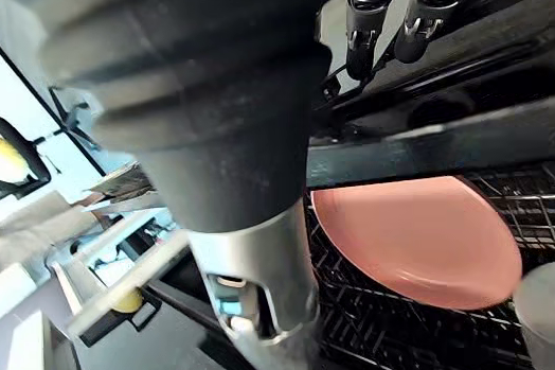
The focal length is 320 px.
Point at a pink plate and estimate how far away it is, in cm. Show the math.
Location: (424, 236)
Opposite edges: (343, 255), (511, 237)
Size in the image = sqrt((511 - 343)^2 + (255 - 237)^2) = 169 px
Physical size ≈ 18.0 cm
Depth = focal length * physical size / size in the image = 320 * 18.0 / 169 = 34.1 cm
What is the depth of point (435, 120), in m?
0.075
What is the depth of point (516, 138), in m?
0.067
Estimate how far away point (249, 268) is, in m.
0.063
